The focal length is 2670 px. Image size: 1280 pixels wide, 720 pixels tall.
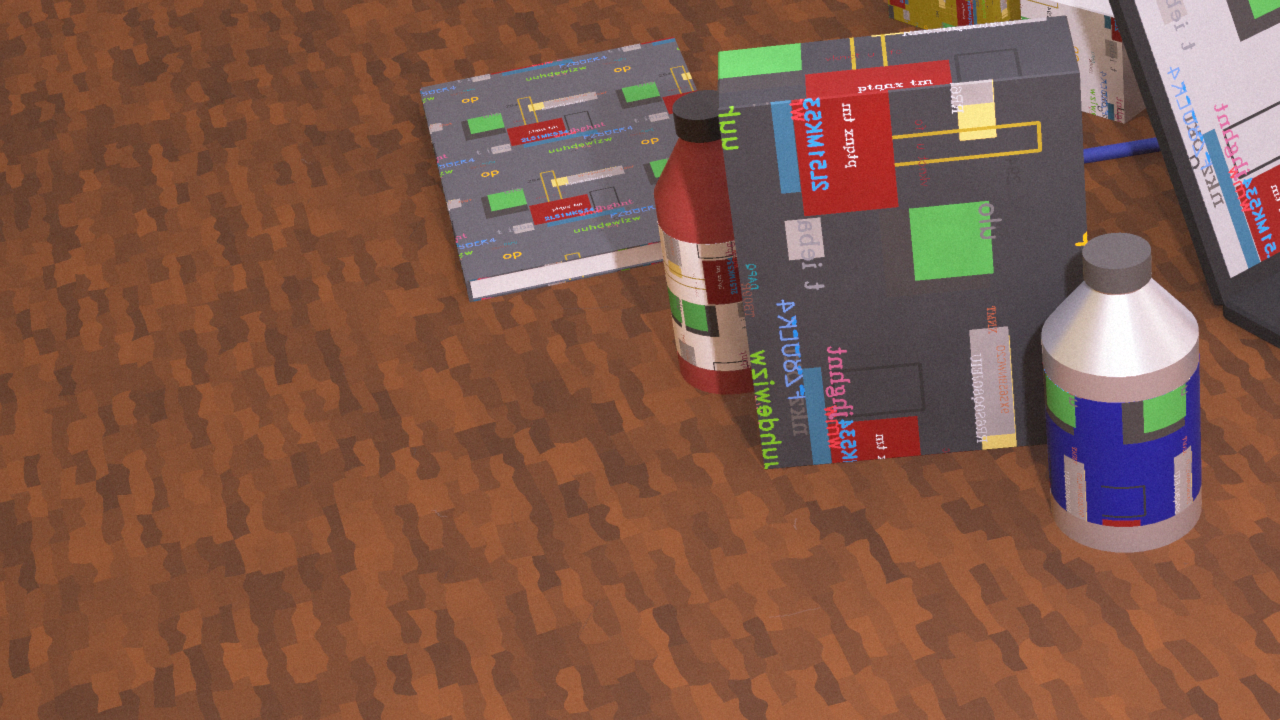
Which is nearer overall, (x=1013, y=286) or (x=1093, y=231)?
(x=1013, y=286)

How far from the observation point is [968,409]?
4.253ft

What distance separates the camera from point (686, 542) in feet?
4.20

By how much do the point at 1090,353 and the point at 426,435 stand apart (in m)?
0.37

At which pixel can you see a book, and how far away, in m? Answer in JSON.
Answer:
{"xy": [557, 165], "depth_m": 1.572}

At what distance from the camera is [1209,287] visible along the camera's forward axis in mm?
1373

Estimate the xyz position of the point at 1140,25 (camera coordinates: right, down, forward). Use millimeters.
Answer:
(252, -168, 1344)

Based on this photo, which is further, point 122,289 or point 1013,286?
point 122,289

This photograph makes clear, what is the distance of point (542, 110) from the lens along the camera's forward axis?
1630 mm

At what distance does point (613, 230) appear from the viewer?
1.50m

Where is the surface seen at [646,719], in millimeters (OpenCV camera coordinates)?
(3, 159, 1179)

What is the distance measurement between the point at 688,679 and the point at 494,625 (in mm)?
104

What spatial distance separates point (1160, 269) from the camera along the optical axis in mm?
1422

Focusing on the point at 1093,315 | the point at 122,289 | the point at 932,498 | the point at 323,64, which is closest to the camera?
the point at 1093,315

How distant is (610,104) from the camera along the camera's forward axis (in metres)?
1.62

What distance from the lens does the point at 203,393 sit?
4.739 ft

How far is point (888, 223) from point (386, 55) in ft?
1.97

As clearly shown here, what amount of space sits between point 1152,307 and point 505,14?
27.85 inches
